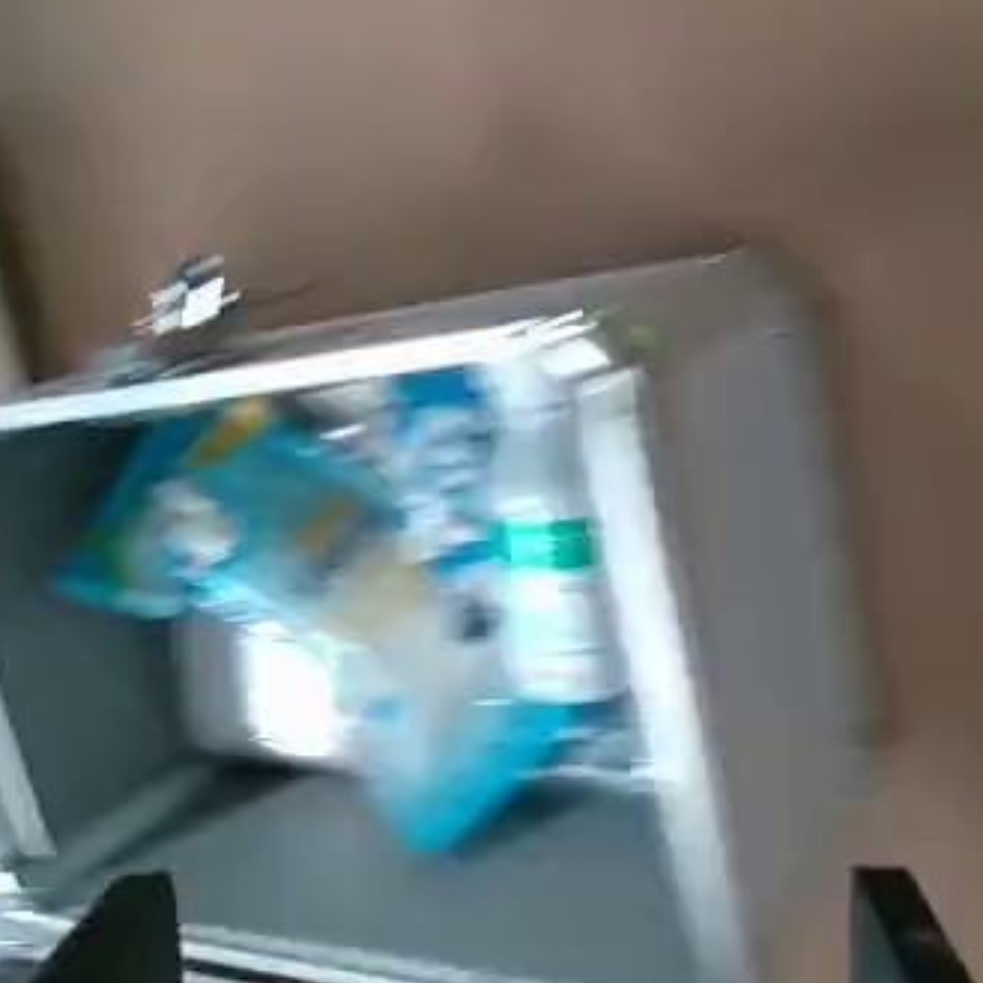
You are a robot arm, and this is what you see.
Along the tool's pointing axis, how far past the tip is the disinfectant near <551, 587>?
That'd be 0.150 m.
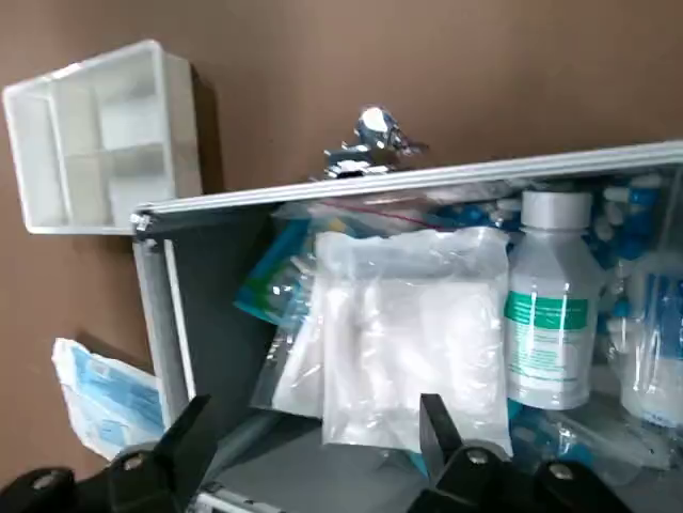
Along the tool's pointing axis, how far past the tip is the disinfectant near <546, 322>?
That'd be 0.030 m.
